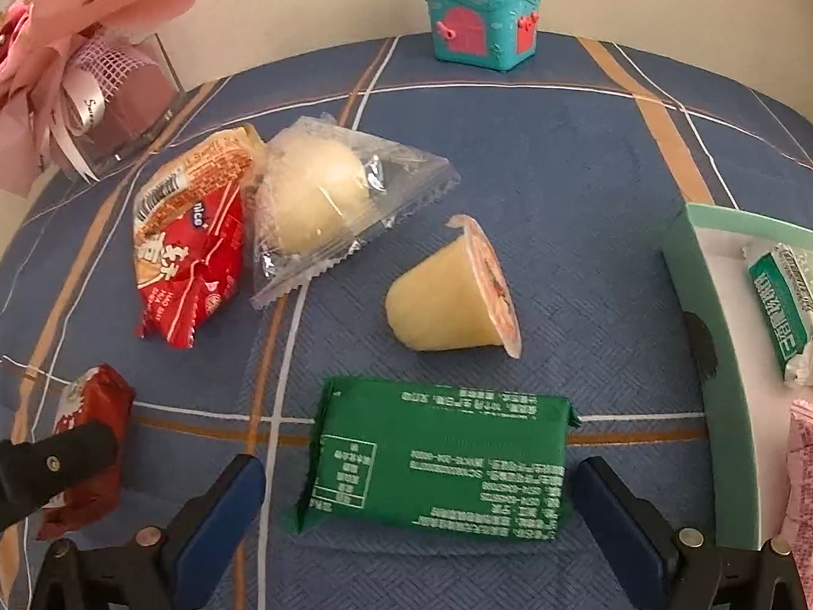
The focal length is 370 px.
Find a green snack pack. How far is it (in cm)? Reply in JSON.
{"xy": [440, 454], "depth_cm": 9.3}
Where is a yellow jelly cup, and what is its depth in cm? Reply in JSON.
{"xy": [446, 297], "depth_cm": 10.7}
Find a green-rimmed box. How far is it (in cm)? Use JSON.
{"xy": [706, 309], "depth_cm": 10.3}
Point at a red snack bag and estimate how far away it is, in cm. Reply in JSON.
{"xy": [192, 267], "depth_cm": 12.1}
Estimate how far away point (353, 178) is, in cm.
12.3
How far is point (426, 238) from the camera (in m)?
0.154
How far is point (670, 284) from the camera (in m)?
0.131
